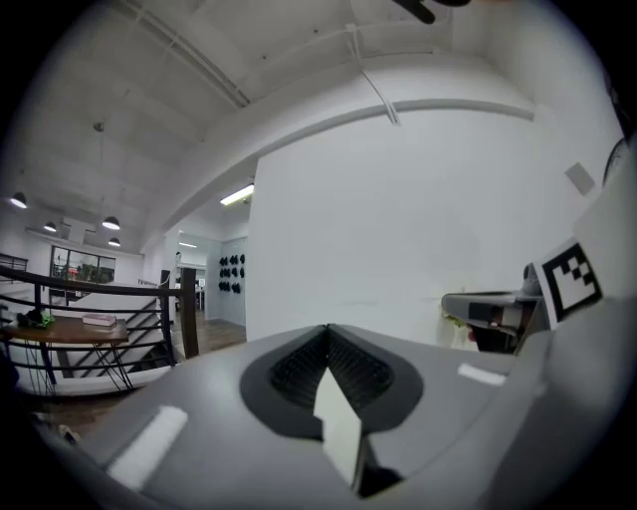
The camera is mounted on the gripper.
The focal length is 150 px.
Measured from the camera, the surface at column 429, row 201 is 21.7 inches away.
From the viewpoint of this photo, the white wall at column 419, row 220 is 22.1 inches away.
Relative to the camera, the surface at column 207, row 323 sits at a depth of 125.3 inches.
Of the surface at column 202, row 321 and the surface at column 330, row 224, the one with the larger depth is the surface at column 202, row 321.
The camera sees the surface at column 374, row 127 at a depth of 27.5 inches.
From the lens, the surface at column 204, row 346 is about 79.5 inches away.
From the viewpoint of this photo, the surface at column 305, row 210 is 31.0 inches away.
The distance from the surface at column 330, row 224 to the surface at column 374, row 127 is 25.8 inches.
